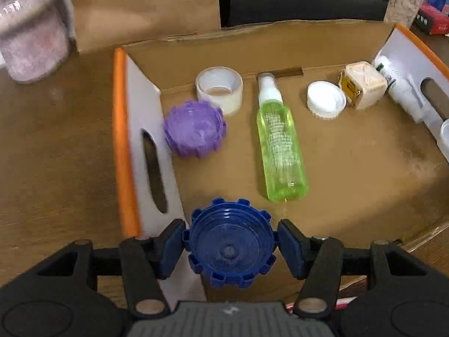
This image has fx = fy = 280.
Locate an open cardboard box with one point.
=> (x=130, y=147)
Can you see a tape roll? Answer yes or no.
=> Yes
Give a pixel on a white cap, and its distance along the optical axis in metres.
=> (x=326, y=99), 0.264 meters
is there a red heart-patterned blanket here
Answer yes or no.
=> No
